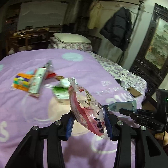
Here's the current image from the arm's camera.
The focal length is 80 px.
How far away from the viewer does the green-and-white wrapper @ column 61, row 91 sit, in mm? -> 261 mm.
What's the depth of the orange-and-yellow pack @ column 21, row 81 in this frame, in mm? -> 223 mm.
If you measured from the camera, would the silvery strip @ column 49, row 64 or the dark jacket @ column 119, row 28 be closer? -> The silvery strip.
Which one is less deep in the scene, the long white box @ column 37, row 80 or the point at column 140, row 49? -> The long white box @ column 37, row 80.
